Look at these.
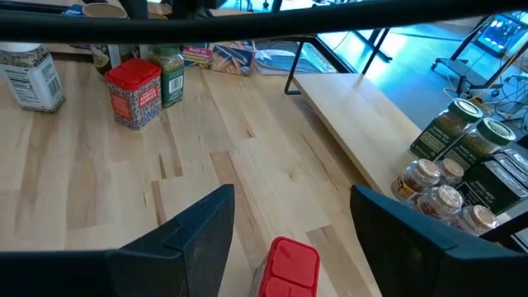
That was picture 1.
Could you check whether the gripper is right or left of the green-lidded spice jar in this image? left
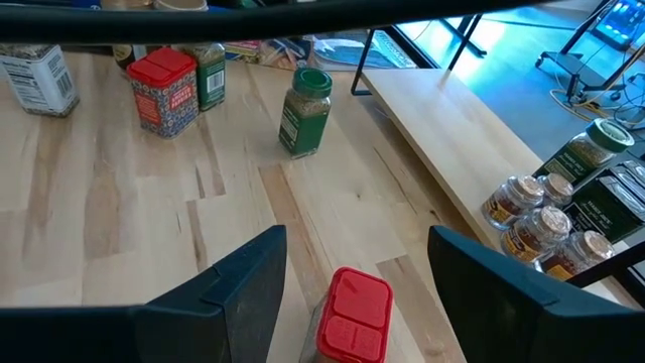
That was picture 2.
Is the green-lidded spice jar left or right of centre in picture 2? right
